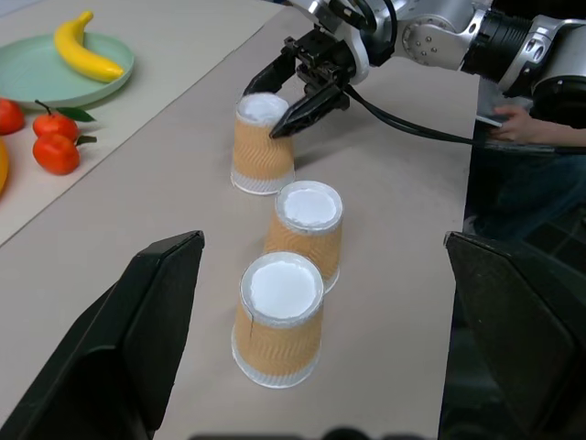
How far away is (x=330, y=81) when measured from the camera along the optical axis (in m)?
0.35

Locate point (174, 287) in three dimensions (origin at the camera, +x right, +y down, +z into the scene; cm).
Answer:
(-2.6, 1.4, 7.9)

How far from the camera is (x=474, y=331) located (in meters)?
0.09

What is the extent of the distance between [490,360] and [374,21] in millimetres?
340

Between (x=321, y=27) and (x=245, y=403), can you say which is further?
(x=321, y=27)

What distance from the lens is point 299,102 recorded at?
1.115 ft

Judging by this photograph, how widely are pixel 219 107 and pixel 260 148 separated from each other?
17.4 cm

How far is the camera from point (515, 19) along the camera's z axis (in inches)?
12.58

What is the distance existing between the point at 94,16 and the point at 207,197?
50.2 centimetres

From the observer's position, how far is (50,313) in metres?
0.28

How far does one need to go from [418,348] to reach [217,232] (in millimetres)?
204

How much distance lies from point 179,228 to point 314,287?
0.18 metres

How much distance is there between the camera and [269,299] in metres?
0.22

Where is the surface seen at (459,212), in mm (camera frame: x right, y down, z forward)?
(182, -11, 387)

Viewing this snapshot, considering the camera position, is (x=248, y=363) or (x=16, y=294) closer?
(x=248, y=363)

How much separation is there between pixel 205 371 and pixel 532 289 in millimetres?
242

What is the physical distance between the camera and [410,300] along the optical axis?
1.021ft

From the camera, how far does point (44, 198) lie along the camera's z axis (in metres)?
0.36

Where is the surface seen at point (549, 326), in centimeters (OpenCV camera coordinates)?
(4.7, 1.9, 6.4)

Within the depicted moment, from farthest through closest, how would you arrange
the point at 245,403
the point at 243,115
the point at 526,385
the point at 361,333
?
1. the point at 243,115
2. the point at 361,333
3. the point at 245,403
4. the point at 526,385

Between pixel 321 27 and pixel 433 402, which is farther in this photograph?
pixel 321 27

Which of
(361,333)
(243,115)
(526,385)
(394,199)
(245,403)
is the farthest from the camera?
(394,199)

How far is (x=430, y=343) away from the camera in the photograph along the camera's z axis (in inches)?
11.21
